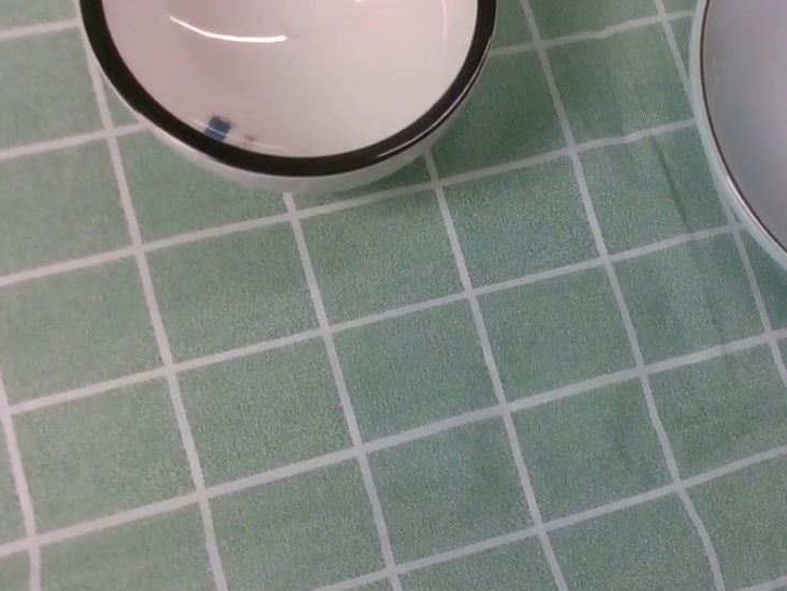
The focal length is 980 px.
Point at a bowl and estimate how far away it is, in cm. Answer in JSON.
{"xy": [296, 80], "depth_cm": 29.9}
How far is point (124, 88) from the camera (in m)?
0.263
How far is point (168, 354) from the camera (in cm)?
30.3
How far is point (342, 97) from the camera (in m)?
0.299
